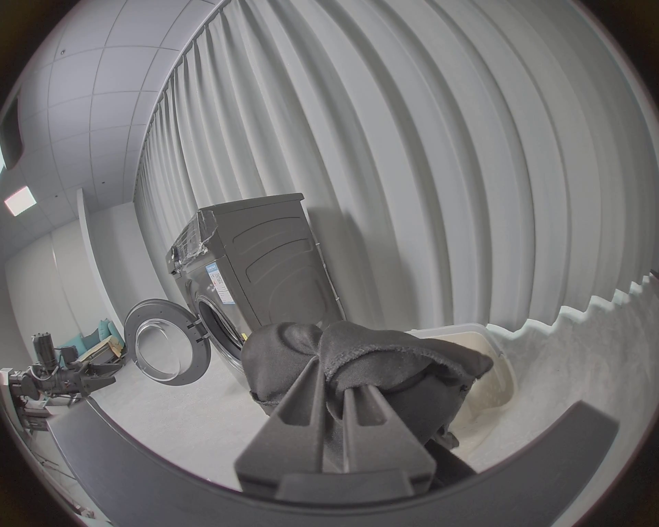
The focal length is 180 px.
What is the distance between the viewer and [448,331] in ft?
1.360

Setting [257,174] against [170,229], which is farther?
[170,229]

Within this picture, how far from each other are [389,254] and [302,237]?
38.8 cm

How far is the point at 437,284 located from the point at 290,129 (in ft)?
3.115

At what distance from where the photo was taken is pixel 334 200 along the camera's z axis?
812 mm

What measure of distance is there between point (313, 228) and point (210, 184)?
946 mm

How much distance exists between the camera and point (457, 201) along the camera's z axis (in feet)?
1.793

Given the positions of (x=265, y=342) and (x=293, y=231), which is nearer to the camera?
(x=265, y=342)

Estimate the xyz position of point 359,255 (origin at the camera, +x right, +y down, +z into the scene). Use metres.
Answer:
(0.135, -0.033, 0.821)

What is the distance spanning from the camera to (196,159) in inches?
41.82

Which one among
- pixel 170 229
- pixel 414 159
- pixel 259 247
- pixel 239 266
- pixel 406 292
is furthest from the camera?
pixel 170 229

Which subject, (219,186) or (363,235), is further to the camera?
(219,186)

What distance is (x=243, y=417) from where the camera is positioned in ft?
2.147

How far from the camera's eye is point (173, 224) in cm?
159.7

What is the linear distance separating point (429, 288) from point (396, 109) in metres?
0.725

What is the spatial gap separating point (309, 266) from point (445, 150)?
648mm

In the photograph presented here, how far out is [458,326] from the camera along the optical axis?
0.403 m

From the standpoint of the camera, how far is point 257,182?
37.57 inches

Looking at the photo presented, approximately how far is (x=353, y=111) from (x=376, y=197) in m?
0.390

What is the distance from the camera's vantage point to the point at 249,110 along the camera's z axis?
29.06 inches

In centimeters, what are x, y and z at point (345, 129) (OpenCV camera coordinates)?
(6.5, -55.0, 62.9)

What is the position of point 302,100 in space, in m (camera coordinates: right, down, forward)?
(-0.129, -0.770, 0.654)

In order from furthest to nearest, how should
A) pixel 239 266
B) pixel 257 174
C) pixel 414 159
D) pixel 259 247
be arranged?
pixel 257 174 → pixel 414 159 → pixel 259 247 → pixel 239 266
